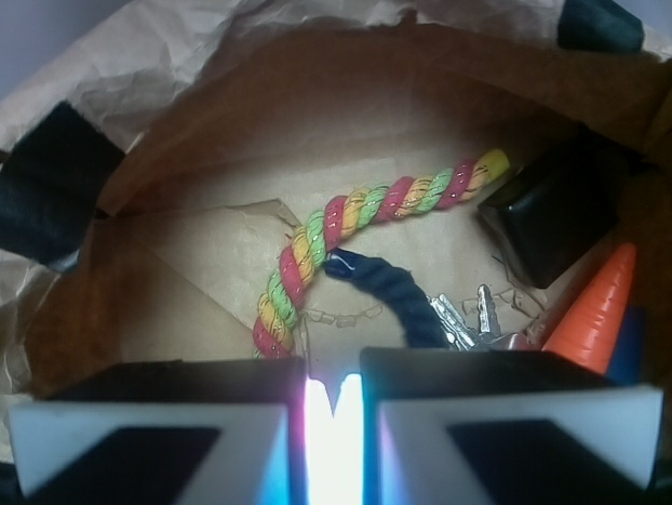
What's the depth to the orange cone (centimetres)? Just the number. 13.8
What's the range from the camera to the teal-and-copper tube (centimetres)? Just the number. Not in this picture.
